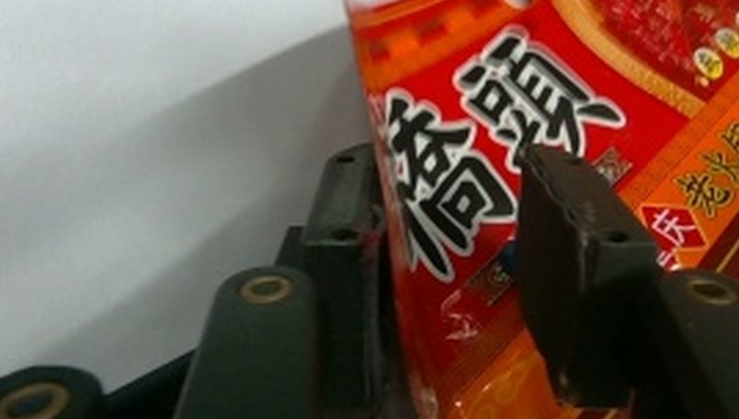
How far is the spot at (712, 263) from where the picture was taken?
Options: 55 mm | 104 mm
104 mm
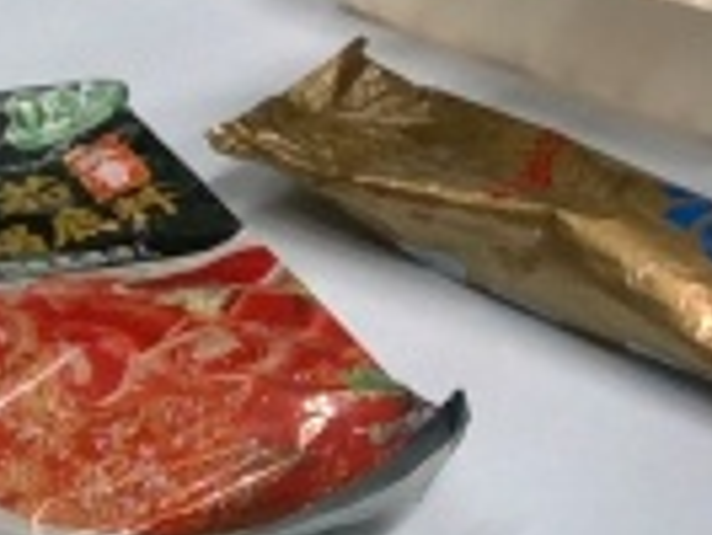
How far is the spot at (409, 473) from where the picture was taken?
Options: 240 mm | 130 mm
240 mm
